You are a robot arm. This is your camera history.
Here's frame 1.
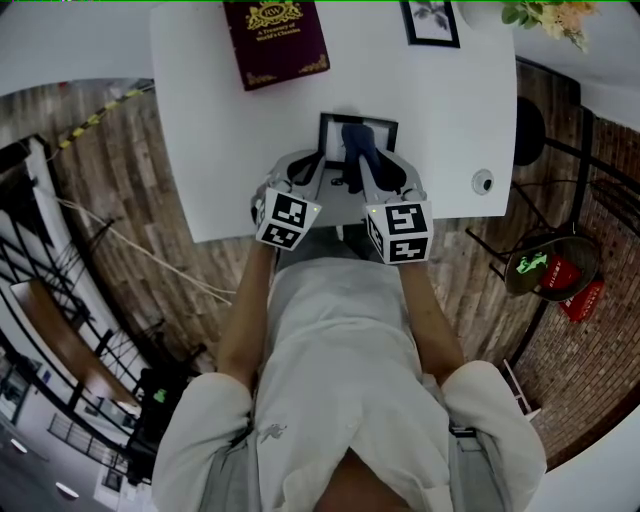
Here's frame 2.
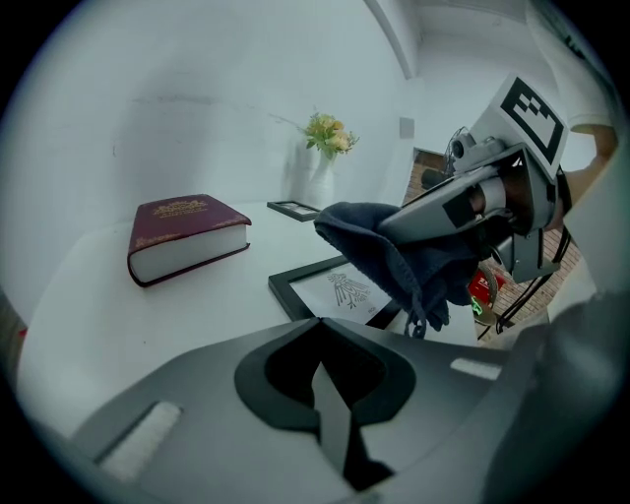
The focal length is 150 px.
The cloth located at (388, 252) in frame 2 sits 0.101 m from the camera.
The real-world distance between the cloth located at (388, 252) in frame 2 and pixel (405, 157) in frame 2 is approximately 1.752 m.
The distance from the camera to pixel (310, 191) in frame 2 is 0.479 m.
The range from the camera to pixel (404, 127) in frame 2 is 1.130 m.
